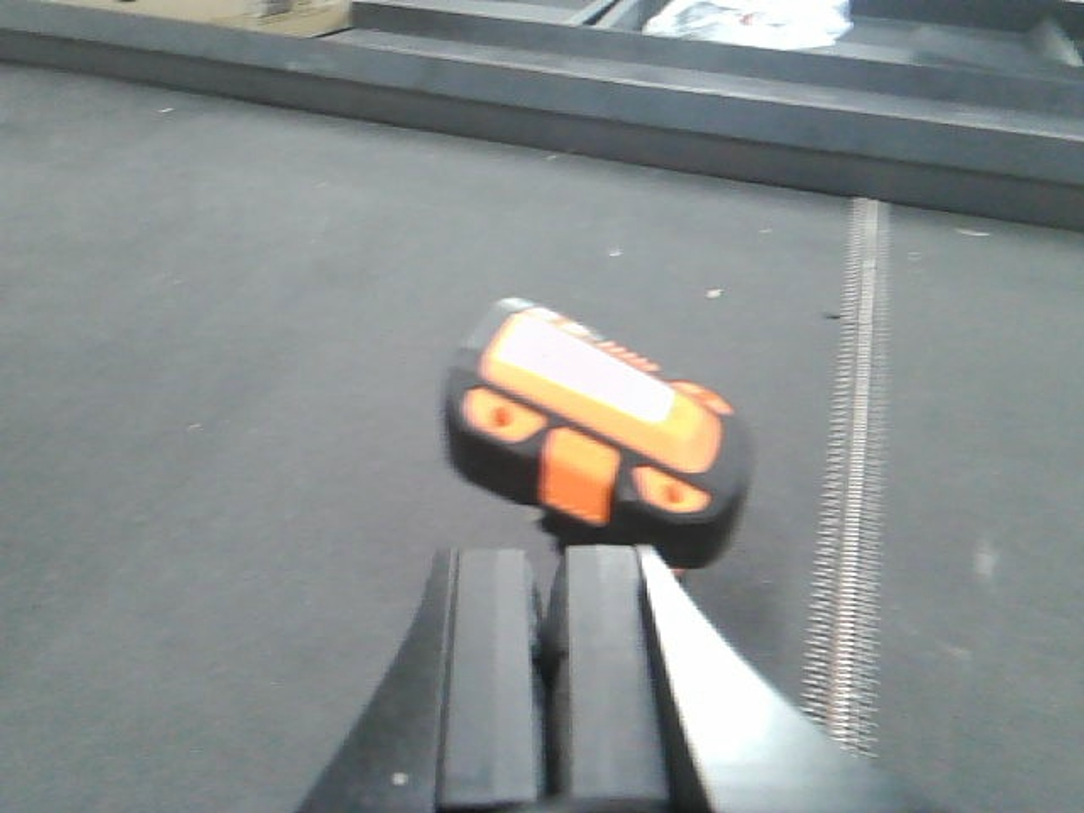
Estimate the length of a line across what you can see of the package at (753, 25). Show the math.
Real span ~ 36.7 cm
Edges: (646, 25), (851, 25)
Apparent span = 851 - 646 = 205 px
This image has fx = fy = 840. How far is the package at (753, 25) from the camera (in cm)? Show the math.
Depth = focal length * real span / apparent span = 840 * 36.7 / 205 = 150.4 cm
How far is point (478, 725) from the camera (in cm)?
8.6
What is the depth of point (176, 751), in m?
0.357
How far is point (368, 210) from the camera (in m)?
0.752
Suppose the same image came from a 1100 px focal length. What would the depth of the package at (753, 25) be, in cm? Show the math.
Depth = focal length * real span / apparent span = 1100 * 36.7 / 205 = 196.9 cm
